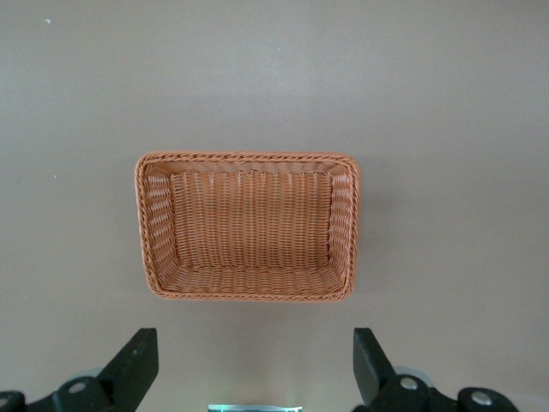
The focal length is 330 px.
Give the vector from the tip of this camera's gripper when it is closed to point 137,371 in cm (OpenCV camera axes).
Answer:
(-4.4, 0.1, -3.6)

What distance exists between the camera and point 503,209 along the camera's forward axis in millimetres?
561

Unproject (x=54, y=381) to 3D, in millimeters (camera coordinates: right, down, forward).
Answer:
(-448, 346, 664)

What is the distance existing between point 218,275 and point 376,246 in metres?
0.281

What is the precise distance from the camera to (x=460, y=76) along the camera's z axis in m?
0.514

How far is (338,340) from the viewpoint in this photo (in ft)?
2.055

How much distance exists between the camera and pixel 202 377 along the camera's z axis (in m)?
0.652

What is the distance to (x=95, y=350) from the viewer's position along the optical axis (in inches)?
25.40

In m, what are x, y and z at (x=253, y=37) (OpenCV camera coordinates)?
(-0.036, -0.264, 0.507)

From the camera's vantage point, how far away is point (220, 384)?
0.654m

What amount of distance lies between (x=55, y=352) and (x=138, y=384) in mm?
679

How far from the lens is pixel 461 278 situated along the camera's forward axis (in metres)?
0.592

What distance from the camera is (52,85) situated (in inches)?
20.89

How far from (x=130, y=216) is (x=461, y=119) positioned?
22.67 inches

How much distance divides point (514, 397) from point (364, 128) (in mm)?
604

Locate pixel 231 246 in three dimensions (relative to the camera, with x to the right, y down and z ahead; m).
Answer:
(-0.081, 0.065, 0.588)

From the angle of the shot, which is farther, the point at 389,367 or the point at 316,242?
the point at 316,242

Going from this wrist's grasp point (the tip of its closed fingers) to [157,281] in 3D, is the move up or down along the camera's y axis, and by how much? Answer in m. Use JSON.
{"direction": "down", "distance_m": 0.056}

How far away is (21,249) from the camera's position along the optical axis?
1.962ft

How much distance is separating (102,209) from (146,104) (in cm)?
19.8

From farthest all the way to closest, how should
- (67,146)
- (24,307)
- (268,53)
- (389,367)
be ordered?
(24,307) → (67,146) → (268,53) → (389,367)

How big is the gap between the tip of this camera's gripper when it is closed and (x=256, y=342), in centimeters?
50.4

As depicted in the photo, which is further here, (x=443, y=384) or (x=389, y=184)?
(x=443, y=384)

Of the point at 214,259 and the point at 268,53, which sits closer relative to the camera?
the point at 268,53

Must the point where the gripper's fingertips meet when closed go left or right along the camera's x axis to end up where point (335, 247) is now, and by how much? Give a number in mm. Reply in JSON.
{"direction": "right", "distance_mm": 110}

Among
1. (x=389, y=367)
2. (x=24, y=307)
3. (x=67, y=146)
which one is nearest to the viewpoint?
(x=389, y=367)

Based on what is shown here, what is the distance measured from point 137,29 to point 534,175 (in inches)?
26.79
